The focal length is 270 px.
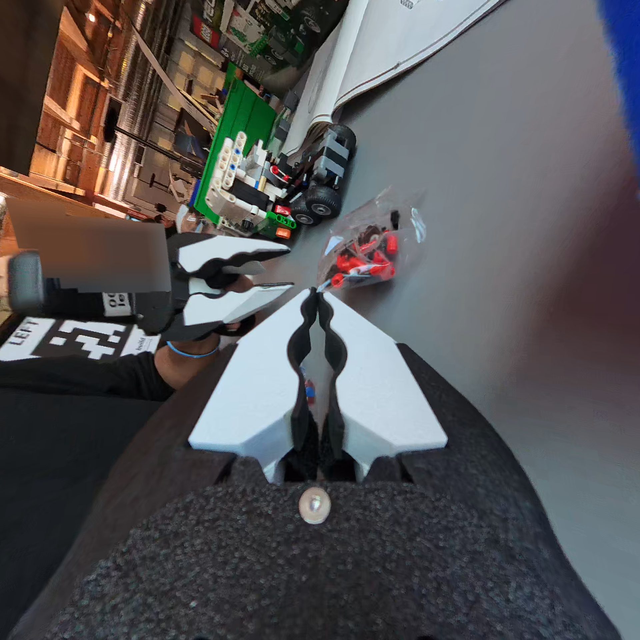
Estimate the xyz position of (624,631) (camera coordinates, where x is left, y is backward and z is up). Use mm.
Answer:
(-72, -63, -73)

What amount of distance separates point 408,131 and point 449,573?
22.4 centimetres

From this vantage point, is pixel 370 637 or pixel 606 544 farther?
pixel 606 544

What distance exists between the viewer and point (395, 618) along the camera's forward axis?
0.124 ft

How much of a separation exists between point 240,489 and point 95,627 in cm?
2.4

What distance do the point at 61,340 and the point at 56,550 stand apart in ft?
1.784

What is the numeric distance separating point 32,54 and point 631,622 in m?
4.820

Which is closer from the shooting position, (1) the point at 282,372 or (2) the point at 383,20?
(1) the point at 282,372

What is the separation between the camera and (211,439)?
65 mm

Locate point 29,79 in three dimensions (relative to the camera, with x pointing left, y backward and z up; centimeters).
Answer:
(295.9, -273.9, 245.6)

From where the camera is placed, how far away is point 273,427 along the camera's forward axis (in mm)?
67

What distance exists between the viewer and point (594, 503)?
0.237 ft

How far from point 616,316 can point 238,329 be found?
24.5 centimetres

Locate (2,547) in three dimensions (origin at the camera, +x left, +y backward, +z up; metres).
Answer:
(0.269, -0.227, -0.193)

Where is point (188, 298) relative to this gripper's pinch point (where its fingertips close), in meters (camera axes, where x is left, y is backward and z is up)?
(0.120, -0.094, 0.004)

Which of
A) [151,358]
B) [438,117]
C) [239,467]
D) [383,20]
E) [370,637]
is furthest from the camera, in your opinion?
[151,358]

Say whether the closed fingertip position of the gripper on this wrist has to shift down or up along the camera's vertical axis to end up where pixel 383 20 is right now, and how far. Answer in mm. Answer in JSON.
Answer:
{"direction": "up", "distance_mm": 239}

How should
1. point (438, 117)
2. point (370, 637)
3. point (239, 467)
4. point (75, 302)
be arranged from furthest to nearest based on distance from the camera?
1. point (75, 302)
2. point (438, 117)
3. point (239, 467)
4. point (370, 637)

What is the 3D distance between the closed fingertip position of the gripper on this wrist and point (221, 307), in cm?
10.2

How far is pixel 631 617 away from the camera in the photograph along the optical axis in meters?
0.063

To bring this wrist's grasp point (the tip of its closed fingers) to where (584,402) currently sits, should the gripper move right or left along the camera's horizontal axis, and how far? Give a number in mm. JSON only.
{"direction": "right", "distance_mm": 79}

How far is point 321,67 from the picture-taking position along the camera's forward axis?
0.380 meters

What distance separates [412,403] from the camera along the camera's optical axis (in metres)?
0.074

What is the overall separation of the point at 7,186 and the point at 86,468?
4.270 m

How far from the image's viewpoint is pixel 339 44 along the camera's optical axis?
299mm

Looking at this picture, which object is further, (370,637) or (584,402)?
(584,402)

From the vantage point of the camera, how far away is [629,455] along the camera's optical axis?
0.228ft
